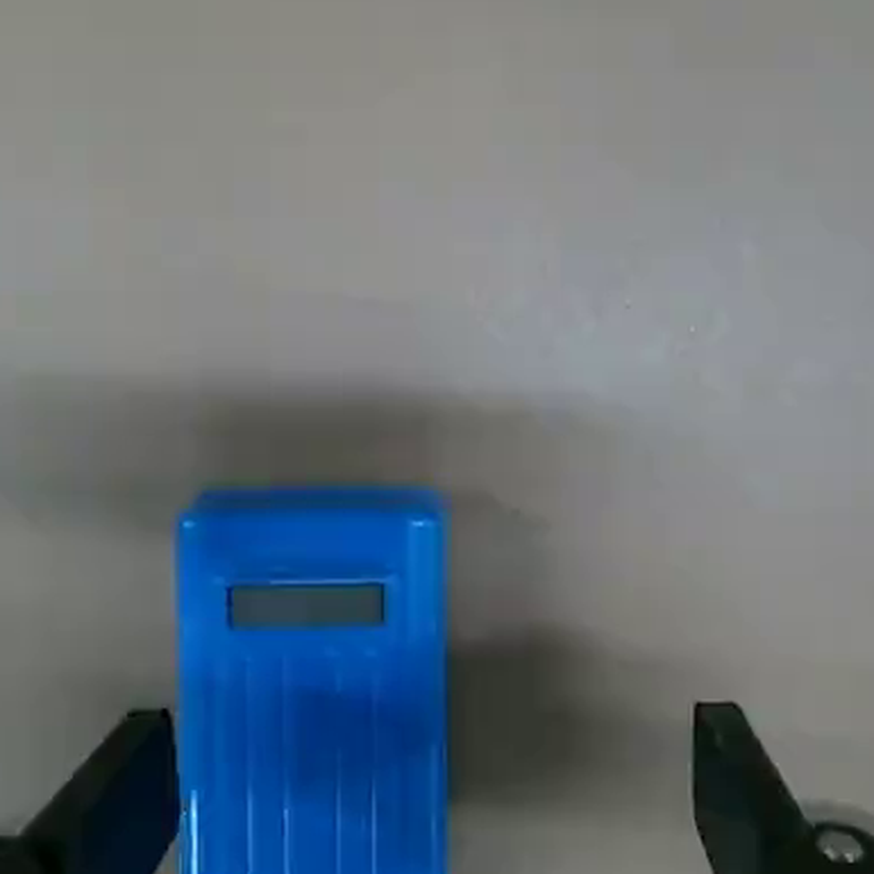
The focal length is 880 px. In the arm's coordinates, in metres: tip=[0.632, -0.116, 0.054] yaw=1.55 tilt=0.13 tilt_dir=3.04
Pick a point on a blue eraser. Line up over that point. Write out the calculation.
Blue eraser: pixel (314, 632)
Spot straight below the gripper: (447, 682)
Offset right in the image ≈ -0.026 m
Offset up in the image ≈ 0.010 m
Image right, in the arm's axes = (cos(yaw), sin(yaw)) = (cos(1.55), sin(1.55)) = (0.021, 1.000)
Image up, in the arm's axes = (-sin(yaw), cos(yaw)) = (-1.000, 0.021)
Move = offset right * image right + offset up * image up = -0.026 * (0.021, 1.000) + 0.010 * (-1.000, 0.021) = (-0.011, -0.026) m
Goal = tip + move = (0.632, -0.116) + (-0.011, -0.026) = (0.621, -0.142) m
Distance to move = sqrt((-0.011)^2 + (-0.026)^2) = 0.028 m
Lined up already (within 0.02 m)? 0.028 >= 0.02, so no
